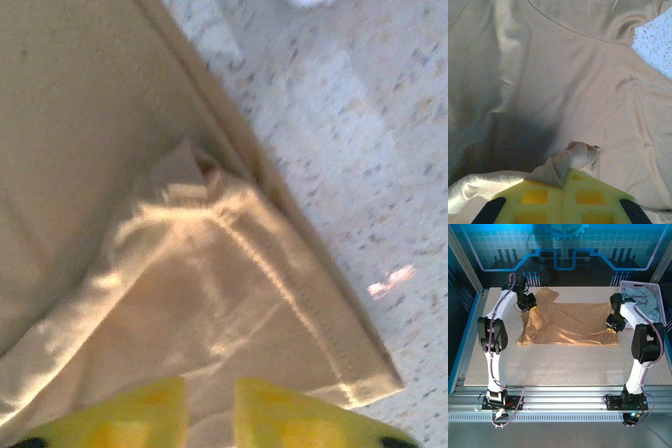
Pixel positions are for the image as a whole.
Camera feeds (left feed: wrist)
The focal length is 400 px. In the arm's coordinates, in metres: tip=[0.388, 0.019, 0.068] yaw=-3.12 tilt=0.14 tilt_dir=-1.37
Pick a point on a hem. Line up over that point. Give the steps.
Hem: at (304, 314)
Where the gripper would land: (212, 307)
Offset right in the picture ≈ 0.031 m
Offset up in the picture ≈ -0.002 m
Picture right, in the arm's axes = (cos(yaw), sin(yaw)) = (cos(-3.12), sin(-3.12)) = (-1.000, -0.022)
Picture up, in the arm's axes = (-sin(yaw), cos(yaw)) = (0.022, -1.000)
Move = offset right · picture right + offset up · picture up = 0.031 · (-1.000, -0.022) + (-0.002) · (0.022, -1.000) = (-0.031, 0.001) m
Target = tip + move = (0.388, 0.019) + (-0.031, 0.001) = (0.357, 0.020) m
Distance to move = √((-0.031)² + 0.001²) = 0.031 m
Lined up before the move (within 0.02 m)? 0.031 ≥ 0.02, so no
